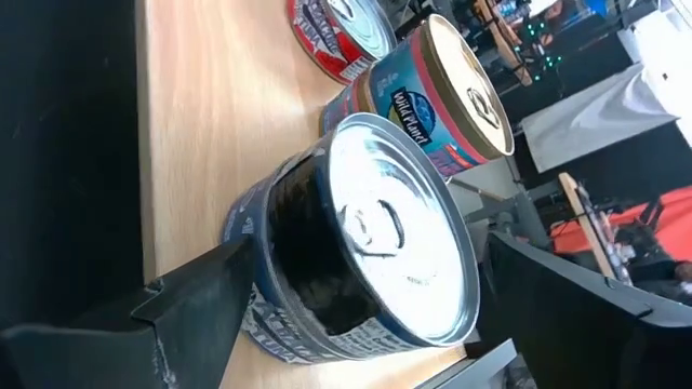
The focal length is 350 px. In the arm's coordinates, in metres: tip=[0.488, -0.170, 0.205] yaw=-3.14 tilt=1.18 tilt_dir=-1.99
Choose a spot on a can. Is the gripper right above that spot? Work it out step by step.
Can: at (366, 295)
Going straight down, the gripper lands at: (379, 251)
Error right in the picture: about -0.009 m
Error up in the picture: about -0.018 m
Picture right, in the arm's axes = (cos(yaw), sin(yaw)) = (cos(-3.14), sin(-3.14)) = (-1.000, -0.002)
Picture up, in the arm's axes = (-sin(yaw), cos(yaw)) = (0.002, -1.000)
Move = error right * picture right + error up * picture up = -0.009 * (-1.000, -0.002) + (-0.018) * (0.002, -1.000) = (0.009, 0.018) m
New position = tip + move = (0.488, -0.170) + (0.009, 0.018) = (0.497, -0.152) m
Distance to move = sqrt(0.009^2 + 0.018^2) = 0.02012 m
Lined up (within 0.02 m)? 0.02012 >= 0.02, so no
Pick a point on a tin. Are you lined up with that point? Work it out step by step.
Tin: at (434, 95)
Going straight down, the gripper lands at: (379, 251)
Error right in the picture: about 0.024 m
Error up in the picture: about 0.081 m
Picture right, in the arm's axes = (cos(yaw), sin(yaw)) = (cos(-3.14), sin(-3.14)) = (-1.000, -0.002)
Picture up, in the arm's axes = (-sin(yaw), cos(yaw)) = (0.002, -1.000)
Move = error right * picture right + error up * picture up = 0.024 * (-1.000, -0.002) + 0.081 * (0.002, -1.000) = (-0.024, -0.081) m
New position = tip + move = (0.488, -0.170) + (-0.024, -0.081) = (0.464, -0.251) m
Distance to move = sqrt((-0.024)^2 + (-0.081)^2) = 0.084 m
Lined up (within 0.02 m)? 0.084 >= 0.02, so no
